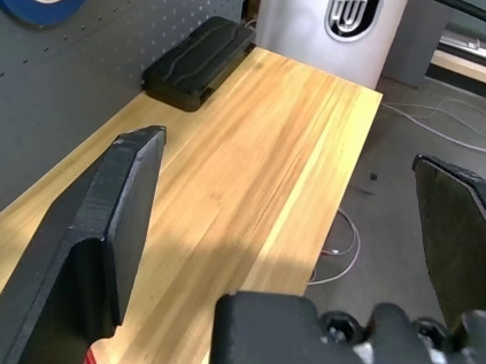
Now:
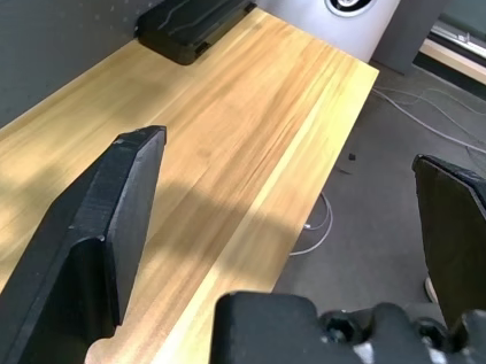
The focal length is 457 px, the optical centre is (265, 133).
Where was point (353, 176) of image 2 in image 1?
[376, 196]
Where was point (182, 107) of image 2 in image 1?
[191, 153]
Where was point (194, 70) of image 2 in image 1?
[201, 116]
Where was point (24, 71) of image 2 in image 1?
[39, 138]
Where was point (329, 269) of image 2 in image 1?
[361, 293]
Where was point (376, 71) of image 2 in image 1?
[379, 95]
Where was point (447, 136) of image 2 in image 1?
[469, 145]
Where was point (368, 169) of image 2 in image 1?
[391, 187]
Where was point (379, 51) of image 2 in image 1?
[388, 69]
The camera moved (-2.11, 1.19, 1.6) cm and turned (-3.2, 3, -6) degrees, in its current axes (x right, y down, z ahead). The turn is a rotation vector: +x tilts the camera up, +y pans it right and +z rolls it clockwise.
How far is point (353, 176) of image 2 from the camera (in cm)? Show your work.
Same point in image 1: (376, 196)
Lens distortion: small
Without the rotation = (376, 196) rotated by (3.2, -3, 6) degrees = (345, 179)
Disparity in x = 345 - 353 = -8 px, too small to triangulate
Estimated depth ≈ 136.4 cm
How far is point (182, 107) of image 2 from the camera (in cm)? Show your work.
Same point in image 1: (191, 153)
Lens distortion: small
Without the rotation = (191, 153) rotated by (3.2, -3, 6) degrees = (166, 118)
Disparity in x = 166 - 182 = -16 px
Pixels from centre = 166 - 265 = -99 px
Depth = (focal length * move right - pixels from centre * move ahead) / disparity = (457 * (-2.11) - (-99) * 1.6) / (-16) = (-964.27 - (-158.4)) / (-16) = -805.87 / (-16) = 50.4 cm
